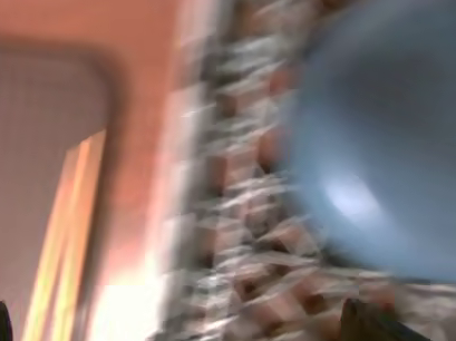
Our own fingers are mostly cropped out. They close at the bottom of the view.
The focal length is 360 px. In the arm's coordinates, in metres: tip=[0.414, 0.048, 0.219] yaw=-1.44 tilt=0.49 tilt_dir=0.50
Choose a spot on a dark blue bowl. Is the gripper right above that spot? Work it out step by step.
Dark blue bowl: at (411, 144)
Spot straight below the gripper: (226, 246)
Gap right in the image ≈ 0.112 m
Gap up in the image ≈ 0.071 m
Image right, in the arm's axes = (cos(yaw), sin(yaw)) = (cos(-1.44), sin(-1.44)) = (0.130, -0.991)
Image up, in the arm's axes = (-sin(yaw), cos(yaw)) = (0.991, 0.130)
Move = gap right * image right + gap up * image up = 0.112 * (0.130, -0.991) + 0.071 * (0.991, 0.130) = (0.085, -0.102) m
Target = tip + move = (0.414, 0.048) + (0.085, -0.102) = (0.499, -0.054) m
Distance to move = sqrt(0.085^2 + (-0.102)^2) = 0.133 m
Lined up (within 0.02 m)? 0.133 >= 0.02, so no
